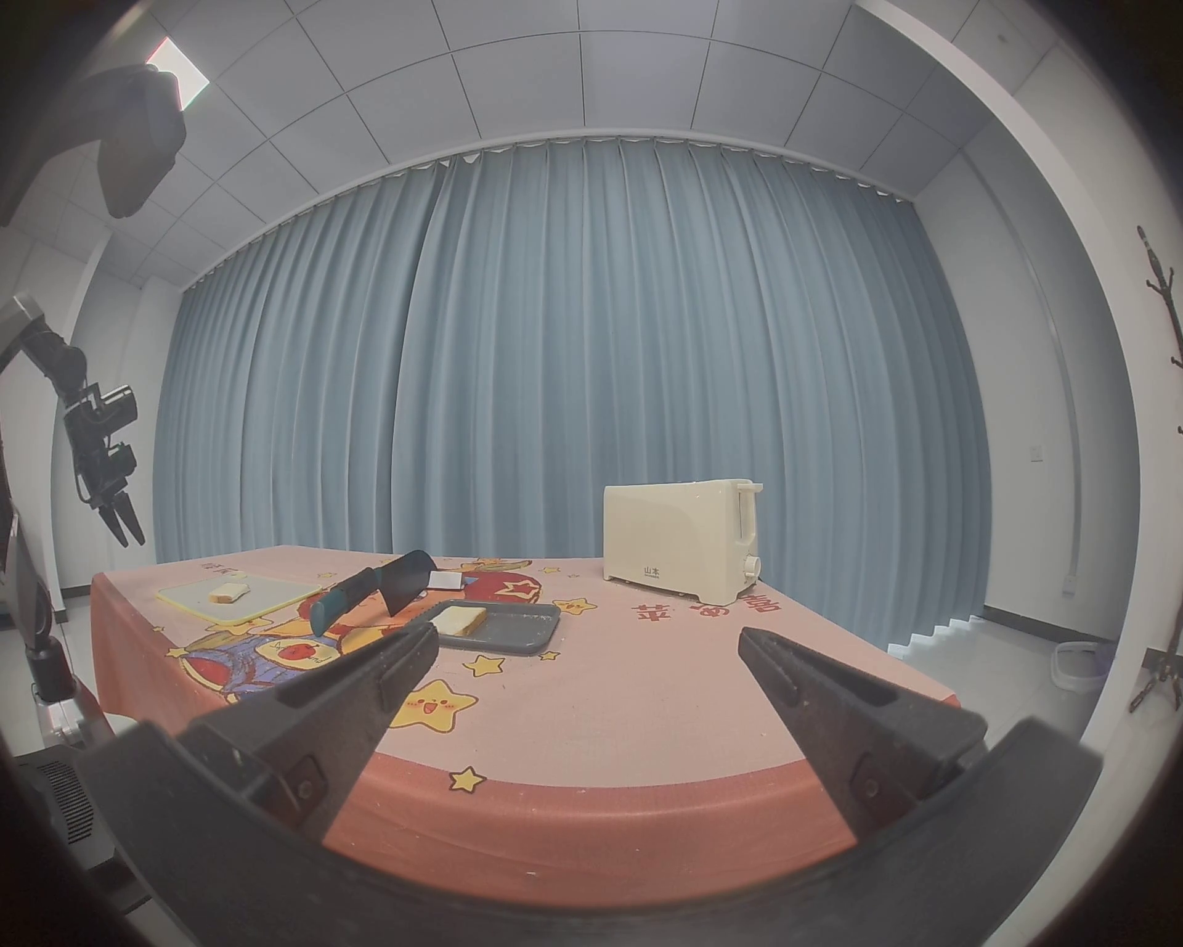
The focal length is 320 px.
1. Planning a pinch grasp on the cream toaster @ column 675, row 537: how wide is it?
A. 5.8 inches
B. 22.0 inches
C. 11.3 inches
A.
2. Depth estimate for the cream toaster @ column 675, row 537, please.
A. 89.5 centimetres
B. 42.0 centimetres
B.
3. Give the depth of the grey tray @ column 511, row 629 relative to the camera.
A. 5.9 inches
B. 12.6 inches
B.
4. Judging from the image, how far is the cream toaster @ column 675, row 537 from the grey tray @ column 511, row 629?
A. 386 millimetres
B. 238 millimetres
B.
